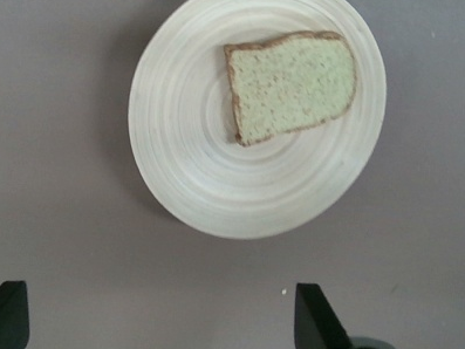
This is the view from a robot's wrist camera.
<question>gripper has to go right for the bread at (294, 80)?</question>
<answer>yes</answer>
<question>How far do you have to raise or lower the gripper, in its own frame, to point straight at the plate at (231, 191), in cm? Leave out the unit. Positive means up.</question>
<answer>-3.5</answer>
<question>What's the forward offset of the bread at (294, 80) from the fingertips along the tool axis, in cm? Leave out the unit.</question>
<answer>35.3</answer>
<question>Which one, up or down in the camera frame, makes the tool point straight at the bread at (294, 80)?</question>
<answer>up</answer>
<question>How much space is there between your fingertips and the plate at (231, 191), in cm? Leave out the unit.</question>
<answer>38.7</answer>
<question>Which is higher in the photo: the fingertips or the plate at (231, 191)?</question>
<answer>the plate at (231, 191)</answer>
